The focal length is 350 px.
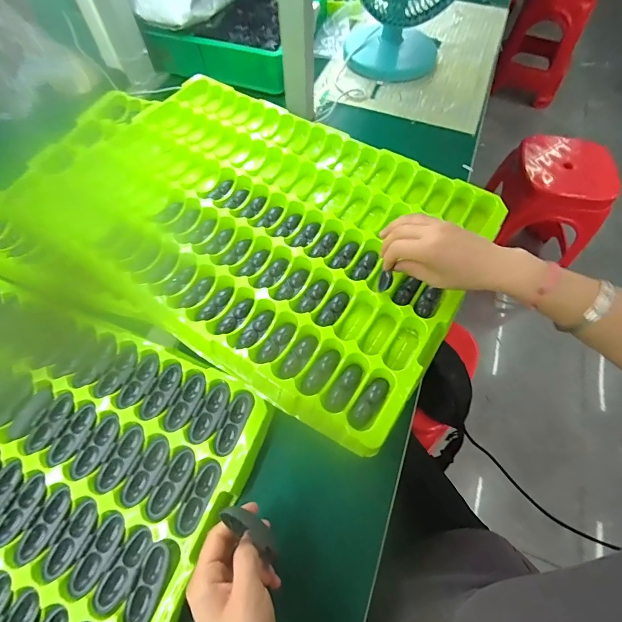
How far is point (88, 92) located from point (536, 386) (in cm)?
138.5

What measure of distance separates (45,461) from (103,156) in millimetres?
422

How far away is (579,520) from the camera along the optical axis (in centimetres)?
101.1

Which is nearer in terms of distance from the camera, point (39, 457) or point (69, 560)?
point (69, 560)

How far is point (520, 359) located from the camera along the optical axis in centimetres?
108.2

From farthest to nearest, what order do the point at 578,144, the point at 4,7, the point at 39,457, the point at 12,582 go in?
1. the point at 578,144
2. the point at 4,7
3. the point at 39,457
4. the point at 12,582

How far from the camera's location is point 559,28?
164.6cm

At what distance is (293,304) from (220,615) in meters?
0.288

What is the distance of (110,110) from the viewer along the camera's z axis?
64.4 cm

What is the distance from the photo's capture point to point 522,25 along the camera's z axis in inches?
68.61

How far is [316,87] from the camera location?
704 millimetres

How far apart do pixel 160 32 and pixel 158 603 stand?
0.862m

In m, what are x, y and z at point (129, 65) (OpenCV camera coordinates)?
(-0.344, -0.465, 0.658)

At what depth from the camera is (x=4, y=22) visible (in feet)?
1.929

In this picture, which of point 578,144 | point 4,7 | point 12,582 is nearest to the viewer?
point 12,582

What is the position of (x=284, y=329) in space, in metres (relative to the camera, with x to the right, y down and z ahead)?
(-0.032, 0.022, 0.416)

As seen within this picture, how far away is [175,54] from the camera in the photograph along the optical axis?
2.238 feet

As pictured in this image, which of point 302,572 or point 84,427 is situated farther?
point 84,427

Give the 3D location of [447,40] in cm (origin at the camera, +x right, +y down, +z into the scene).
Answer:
(32.2, -63.6, 81.4)

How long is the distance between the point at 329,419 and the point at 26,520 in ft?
1.003

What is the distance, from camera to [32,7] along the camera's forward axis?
60.5cm

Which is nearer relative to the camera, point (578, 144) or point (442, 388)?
point (442, 388)

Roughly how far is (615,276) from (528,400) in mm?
684
